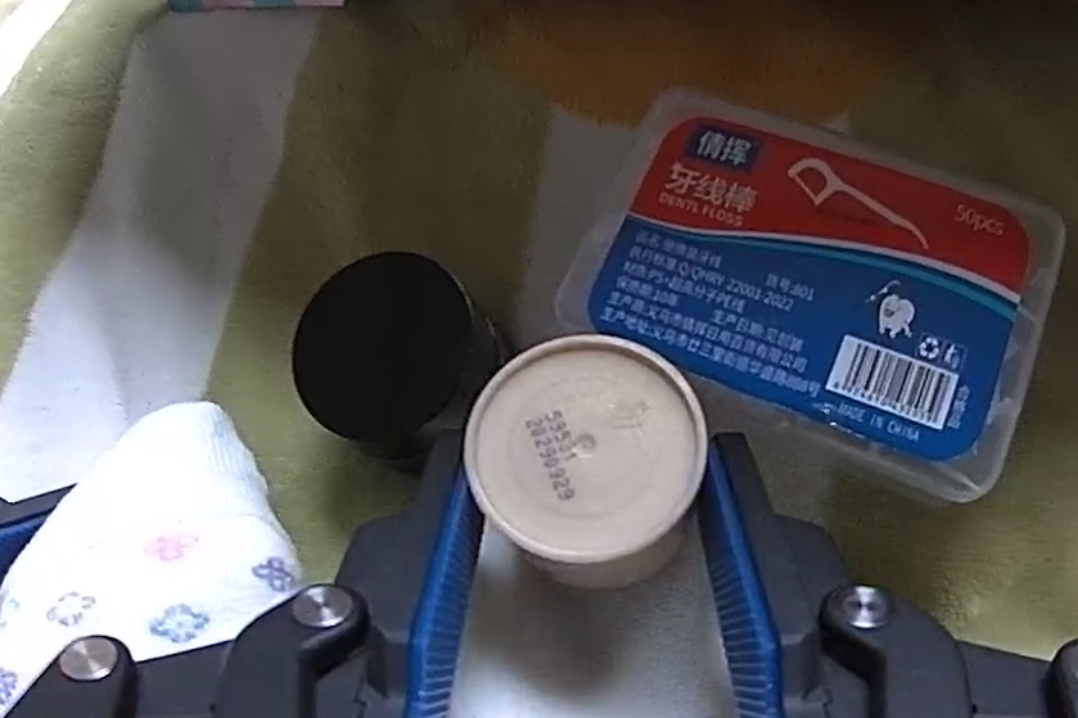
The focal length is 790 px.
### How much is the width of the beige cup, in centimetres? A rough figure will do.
3 centimetres.

